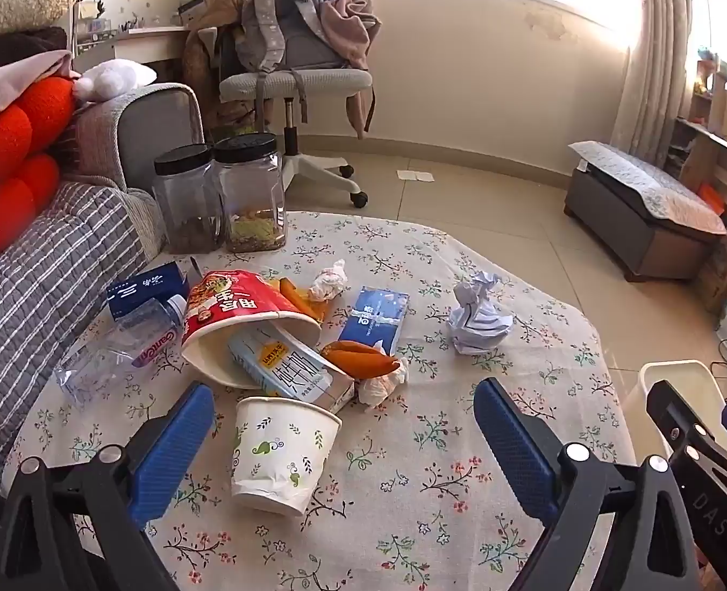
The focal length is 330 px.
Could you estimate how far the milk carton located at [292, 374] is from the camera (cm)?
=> 27.6 cm.
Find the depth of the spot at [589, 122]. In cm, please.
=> 135.1 cm.
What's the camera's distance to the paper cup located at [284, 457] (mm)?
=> 202 mm.
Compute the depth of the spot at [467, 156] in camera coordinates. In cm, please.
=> 166.4 cm.
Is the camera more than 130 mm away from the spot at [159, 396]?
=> Yes.
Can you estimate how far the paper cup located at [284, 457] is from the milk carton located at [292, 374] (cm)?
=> 8.6 cm.
